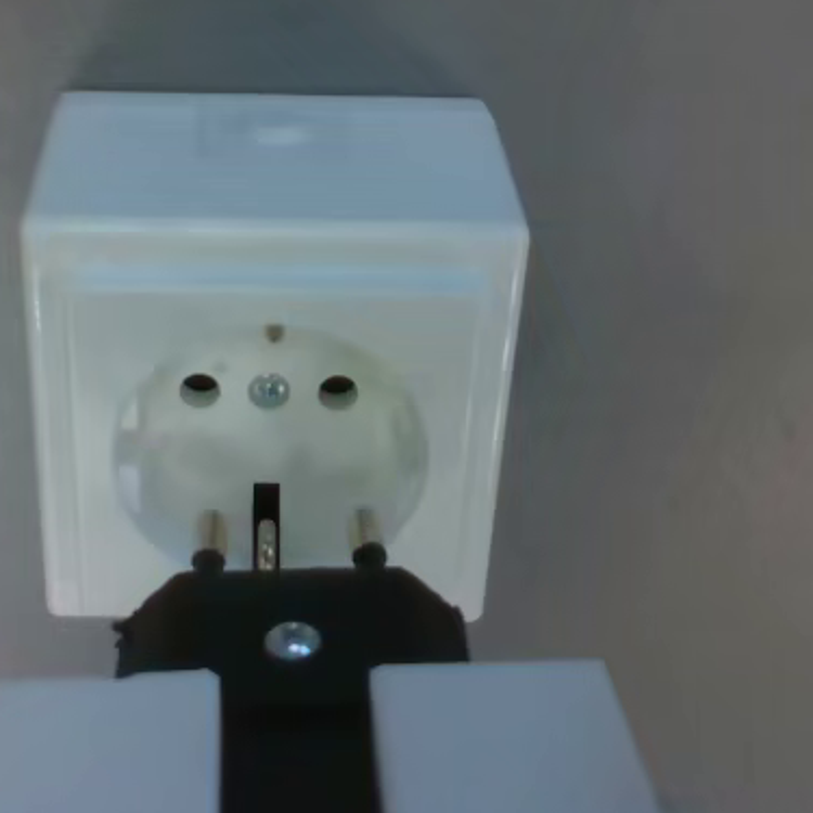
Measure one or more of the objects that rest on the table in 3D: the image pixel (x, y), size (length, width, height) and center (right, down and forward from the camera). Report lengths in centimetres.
white power socket: [317, 300], [6.0, 5.8, 5.0], [-1.9, -1.0, 18.5] cm

